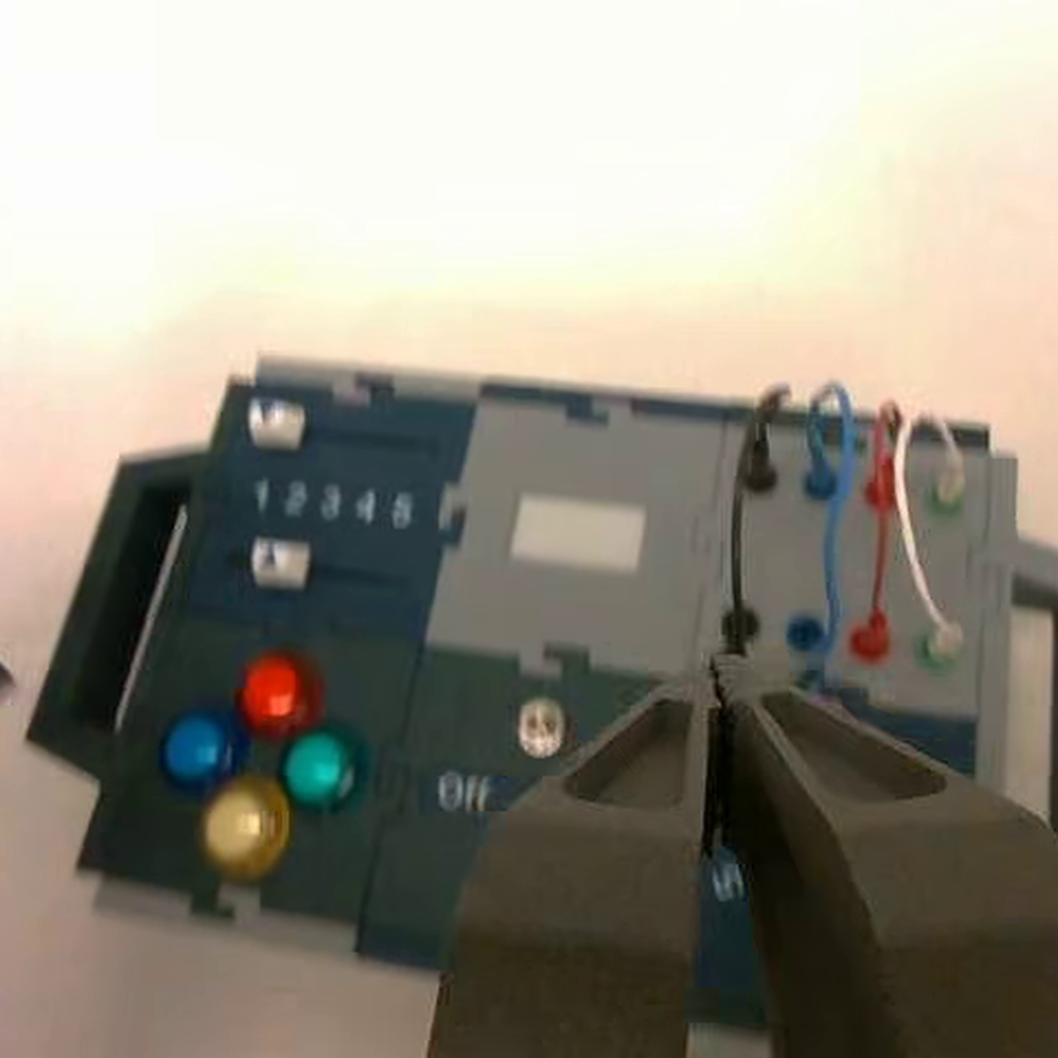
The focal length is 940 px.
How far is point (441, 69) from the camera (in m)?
0.554
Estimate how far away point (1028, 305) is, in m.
0.462
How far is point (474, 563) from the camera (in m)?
0.354
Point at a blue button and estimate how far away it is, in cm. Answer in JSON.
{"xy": [201, 750], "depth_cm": 33.2}
